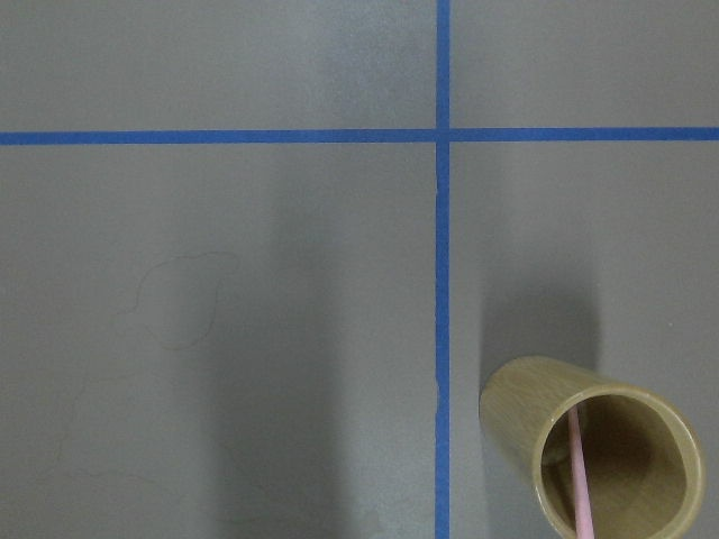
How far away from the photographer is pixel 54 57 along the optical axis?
406 millimetres

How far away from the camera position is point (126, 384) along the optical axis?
38.7cm

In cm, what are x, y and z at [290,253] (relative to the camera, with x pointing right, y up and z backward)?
(-5.3, 1.1, -38.8)

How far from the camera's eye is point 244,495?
37.8 cm

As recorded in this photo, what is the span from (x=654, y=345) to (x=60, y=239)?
0.45 m

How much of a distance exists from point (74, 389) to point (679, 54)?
515 mm

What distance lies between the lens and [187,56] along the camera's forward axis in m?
0.40

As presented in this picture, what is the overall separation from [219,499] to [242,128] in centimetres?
27.6

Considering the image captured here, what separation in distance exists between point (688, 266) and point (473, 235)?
155 millimetres

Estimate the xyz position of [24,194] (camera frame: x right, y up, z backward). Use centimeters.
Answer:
(-26.0, 5.6, -40.0)

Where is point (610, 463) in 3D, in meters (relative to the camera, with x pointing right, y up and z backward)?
(0.154, -0.120, -0.319)

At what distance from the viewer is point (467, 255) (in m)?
0.38

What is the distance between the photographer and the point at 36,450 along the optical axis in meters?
0.39

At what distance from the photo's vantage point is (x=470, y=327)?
0.38m

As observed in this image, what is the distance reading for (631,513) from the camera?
0.27 m

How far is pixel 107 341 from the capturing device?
0.39 metres

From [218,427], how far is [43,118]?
275mm

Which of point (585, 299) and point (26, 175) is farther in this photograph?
point (26, 175)

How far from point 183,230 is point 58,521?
234mm
